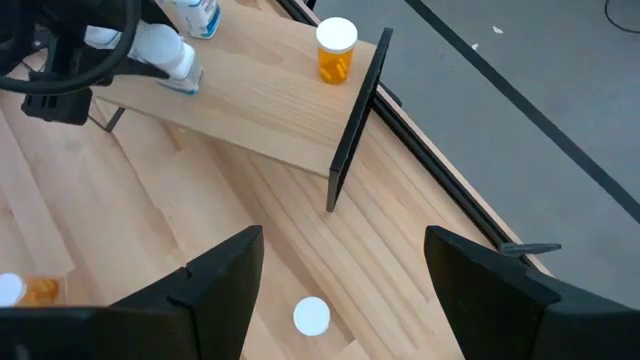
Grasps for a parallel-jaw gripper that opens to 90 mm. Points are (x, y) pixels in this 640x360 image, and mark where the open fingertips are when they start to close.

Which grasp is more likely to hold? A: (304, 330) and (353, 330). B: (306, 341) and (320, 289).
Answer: B

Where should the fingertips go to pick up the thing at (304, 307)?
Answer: [[288, 314], [336, 314]]

